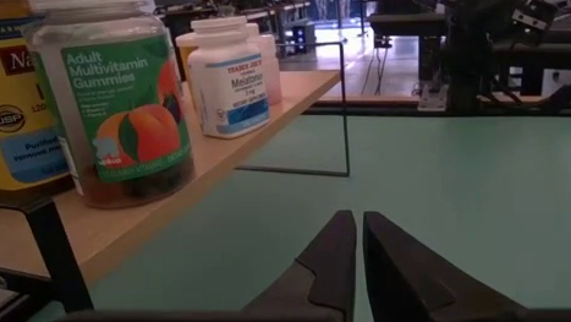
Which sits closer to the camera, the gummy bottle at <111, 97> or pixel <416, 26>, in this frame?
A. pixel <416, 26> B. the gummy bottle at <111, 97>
B.
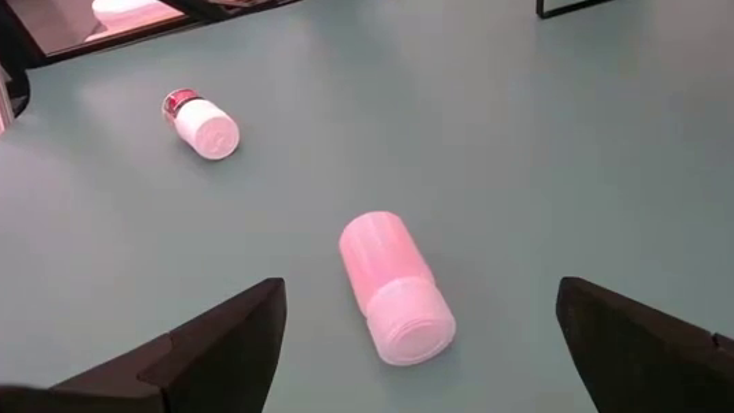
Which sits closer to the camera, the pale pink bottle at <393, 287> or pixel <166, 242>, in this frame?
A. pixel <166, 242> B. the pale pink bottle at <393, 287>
B.
